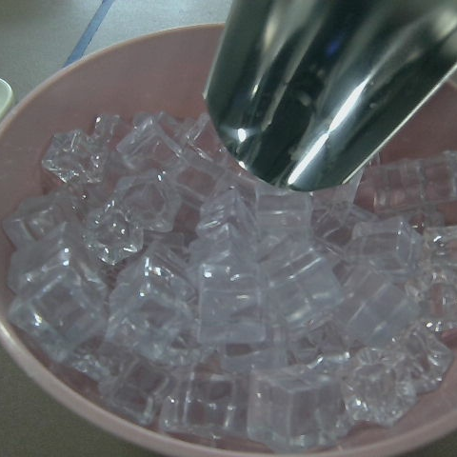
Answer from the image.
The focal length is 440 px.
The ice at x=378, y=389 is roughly 0.024 m across.
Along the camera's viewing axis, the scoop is 0.145 m out.
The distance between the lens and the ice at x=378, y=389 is 0.150 m.
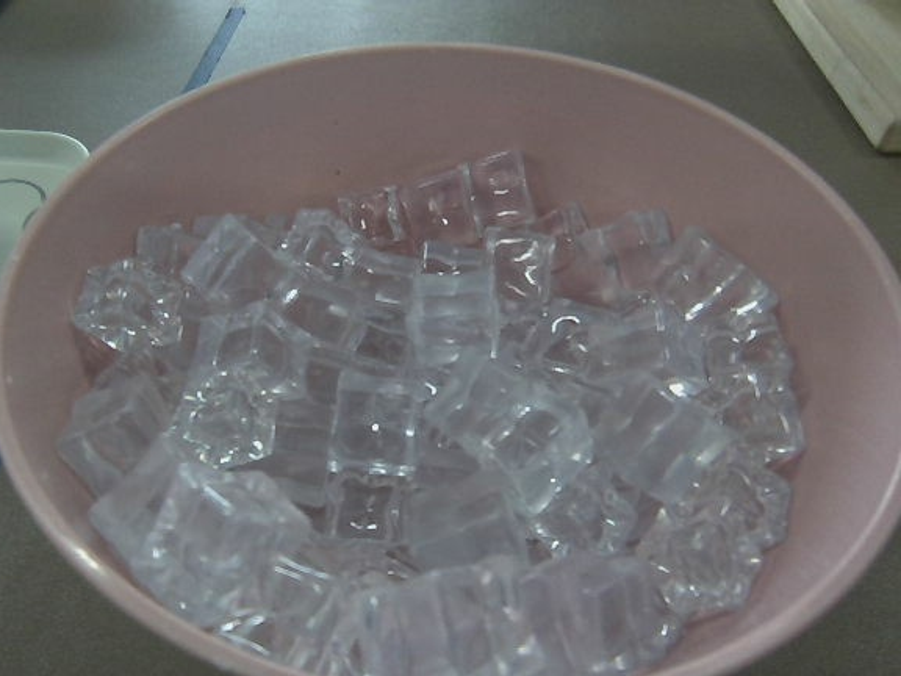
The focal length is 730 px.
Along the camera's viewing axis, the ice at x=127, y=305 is 0.188 m out.
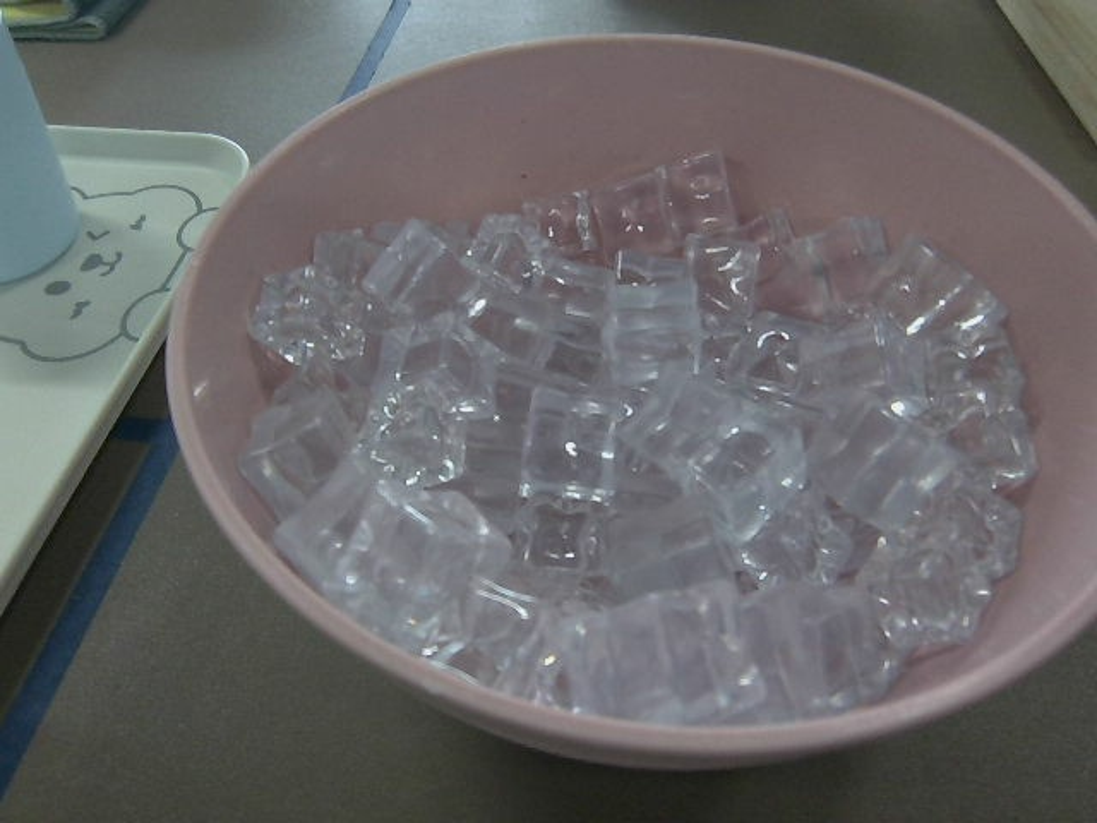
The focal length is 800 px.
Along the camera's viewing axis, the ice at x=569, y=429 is 0.198 m out.
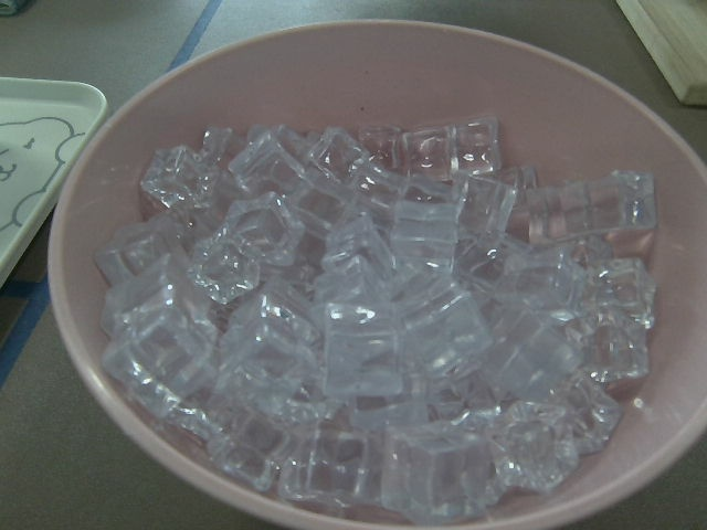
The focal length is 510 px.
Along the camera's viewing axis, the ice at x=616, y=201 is 0.185 m out.
